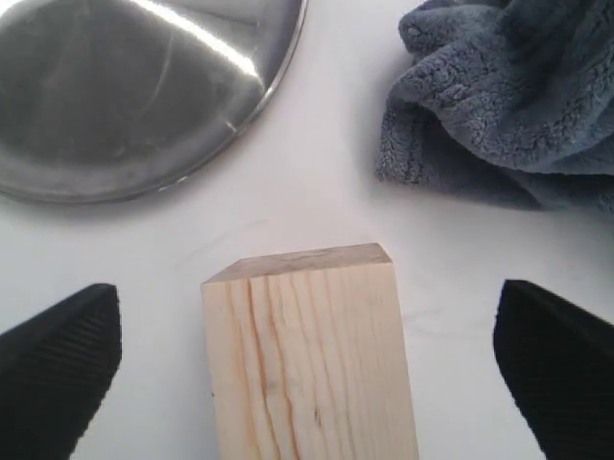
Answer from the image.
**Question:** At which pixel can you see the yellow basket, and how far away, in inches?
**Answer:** Not in frame.

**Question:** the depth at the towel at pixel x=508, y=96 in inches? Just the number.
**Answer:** 7.6

